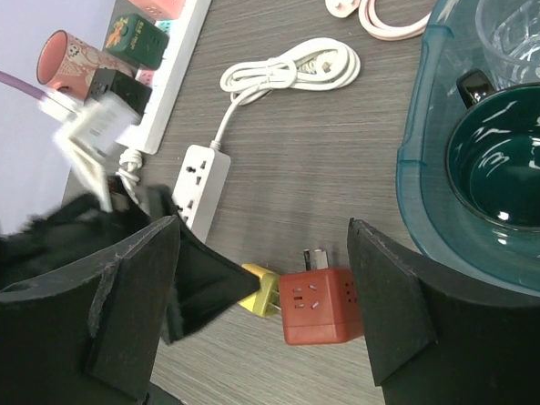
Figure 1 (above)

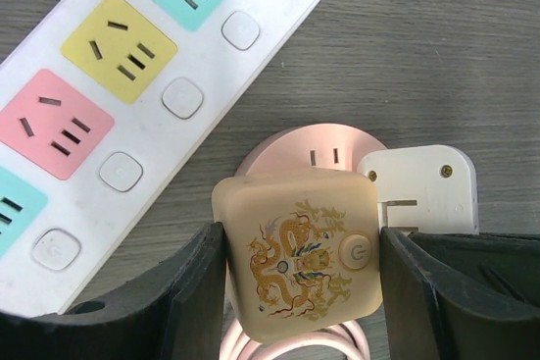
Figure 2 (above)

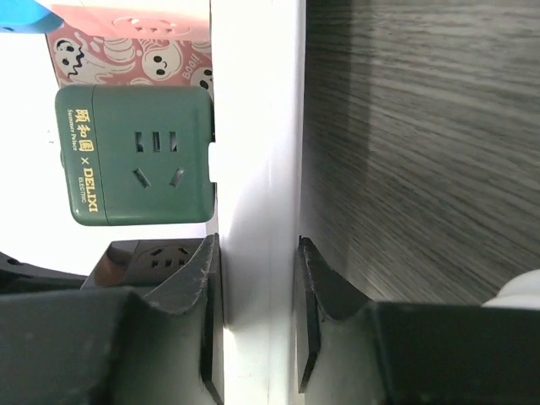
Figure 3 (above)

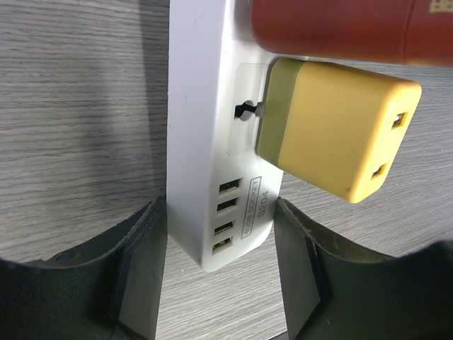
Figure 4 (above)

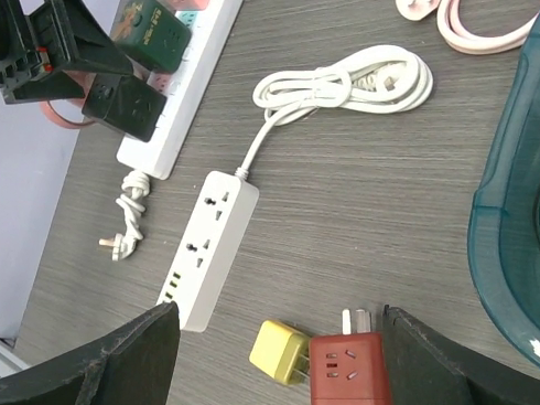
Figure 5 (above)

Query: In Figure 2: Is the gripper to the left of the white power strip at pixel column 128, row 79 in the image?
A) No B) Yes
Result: A) No
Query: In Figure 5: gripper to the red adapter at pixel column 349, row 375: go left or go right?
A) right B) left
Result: A) right
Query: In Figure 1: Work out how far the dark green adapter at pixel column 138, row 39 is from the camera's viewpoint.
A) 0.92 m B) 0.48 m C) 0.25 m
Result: B) 0.48 m
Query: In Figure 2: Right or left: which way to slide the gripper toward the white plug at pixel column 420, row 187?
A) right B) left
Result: A) right
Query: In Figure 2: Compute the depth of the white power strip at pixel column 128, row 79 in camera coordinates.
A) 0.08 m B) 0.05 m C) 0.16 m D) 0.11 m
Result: C) 0.16 m
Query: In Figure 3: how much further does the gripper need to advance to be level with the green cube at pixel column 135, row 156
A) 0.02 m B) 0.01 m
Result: A) 0.02 m
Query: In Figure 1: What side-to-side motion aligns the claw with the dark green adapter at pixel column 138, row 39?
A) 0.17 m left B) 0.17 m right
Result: A) 0.17 m left
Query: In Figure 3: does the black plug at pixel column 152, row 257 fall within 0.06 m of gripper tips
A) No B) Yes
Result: A) No
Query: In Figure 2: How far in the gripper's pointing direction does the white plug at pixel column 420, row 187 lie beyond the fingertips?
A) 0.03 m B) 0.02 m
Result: A) 0.03 m
